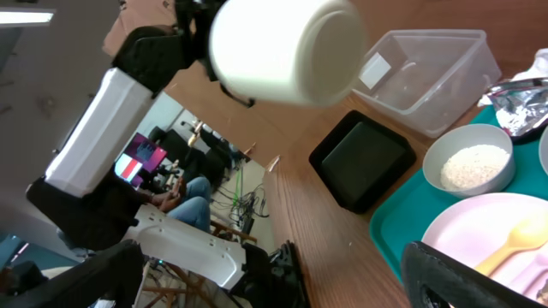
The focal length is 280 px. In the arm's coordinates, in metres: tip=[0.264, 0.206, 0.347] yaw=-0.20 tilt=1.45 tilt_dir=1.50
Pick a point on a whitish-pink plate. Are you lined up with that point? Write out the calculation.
Whitish-pink plate: at (468, 230)
Spot straight below the gripper: below the picture
Error right in the picture ≈ 0.033 m
Error up in the picture ≈ 0.196 m
Picture right, in the arm's axes = (cos(yaw), sin(yaw)) = (cos(-0.20), sin(-0.20)) = (0.980, -0.199)
Picture up, in the arm's axes = (-sin(yaw), cos(yaw)) = (0.199, 0.980)
Move = error right · picture right + error up · picture up = 0.033 · (0.980, -0.199) + 0.196 · (0.199, 0.980) = (0.071, 0.186) m
Goal = tip + move = (0.264, 0.206) + (0.071, 0.186) = (0.335, 0.392) m
Length of the move = √(0.071² + 0.186²) = 0.199 m
Lined up (within 0.02 m)? 0.199 ≥ 0.02, so no
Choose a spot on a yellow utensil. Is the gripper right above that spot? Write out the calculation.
Yellow utensil: at (527, 236)
Spot straight below the gripper: below the picture
Error right in the picture ≈ 0.082 m
Error up in the picture ≈ 0.155 m
Picture right, in the arm's axes = (cos(yaw), sin(yaw)) = (cos(-0.20), sin(-0.20)) = (0.980, -0.199)
Picture up, in the arm's axes = (-sin(yaw), cos(yaw)) = (0.199, 0.980)
Move = error right · picture right + error up · picture up = 0.082 · (0.980, -0.199) + 0.155 · (0.199, 0.980) = (0.111, 0.136) m
Goal = tip + move = (0.264, 0.206) + (0.111, 0.136) = (0.375, 0.342) m
Length of the move = √(0.111² + 0.136²) = 0.176 m
Lined up (within 0.02 m)? 0.176 ≥ 0.02, so no
